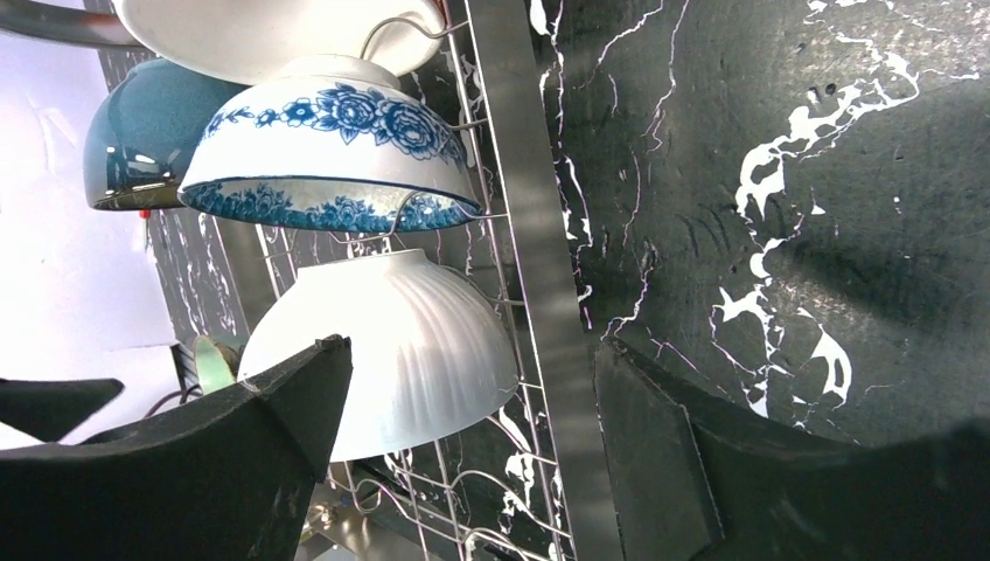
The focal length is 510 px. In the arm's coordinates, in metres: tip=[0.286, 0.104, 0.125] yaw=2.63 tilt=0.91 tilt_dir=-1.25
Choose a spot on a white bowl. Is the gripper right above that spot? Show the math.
White bowl: at (434, 379)
Going straight down, the gripper lands at: (647, 267)
Error right in the image ≈ -0.027 m
Error up in the image ≈ -0.024 m
Image right, in the arm's axes = (cos(yaw), sin(yaw)) = (cos(2.63), sin(2.63)) = (-0.872, 0.490)
Image up, in the arm's axes = (-sin(yaw), cos(yaw)) = (-0.490, -0.872)
Move = error right * image right + error up * image up = -0.027 * (-0.872, 0.490) + (-0.024) * (-0.490, -0.872) = (0.035, 0.008) m
Goal = tip + move = (0.286, 0.104) + (0.035, 0.008) = (0.321, 0.112) m
Length of the move = sqrt(0.035^2 + 0.008^2) = 0.036 m
Lined up (within 0.02 m)? 0.036 >= 0.02, so no
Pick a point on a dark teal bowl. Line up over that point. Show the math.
Dark teal bowl: at (153, 117)
Going straight down, the gripper lands at: (647, 267)
Error right in the image ≈ -0.200 m
Error up in the image ≈ 0.066 m
Image right, in the arm's axes = (cos(yaw), sin(yaw)) = (cos(2.63), sin(2.63)) = (-0.872, 0.490)
Image up, in the arm's axes = (-sin(yaw), cos(yaw)) = (-0.490, -0.872)
Move = error right * image right + error up * image up = -0.200 * (-0.872, 0.490) + 0.066 * (-0.490, -0.872) = (0.142, -0.156) m
Goal = tip + move = (0.286, 0.104) + (0.142, -0.156) = (0.428, -0.052) m
Length of the move = sqrt(0.142^2 + (-0.156)^2) = 0.211 m
Lined up already (within 0.02 m)? 0.211 >= 0.02, so no
